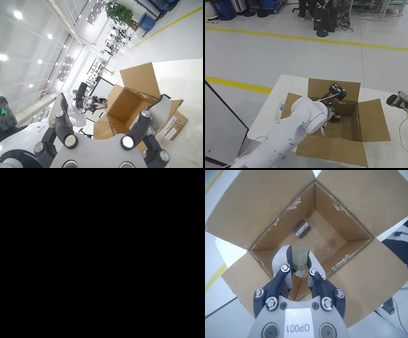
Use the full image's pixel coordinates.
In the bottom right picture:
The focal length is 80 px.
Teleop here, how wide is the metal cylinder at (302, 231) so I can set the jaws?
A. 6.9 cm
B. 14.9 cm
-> A.
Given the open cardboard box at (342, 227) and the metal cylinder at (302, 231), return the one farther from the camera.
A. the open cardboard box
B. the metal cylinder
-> B.
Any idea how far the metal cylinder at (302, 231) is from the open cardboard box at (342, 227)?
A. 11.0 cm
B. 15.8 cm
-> B.
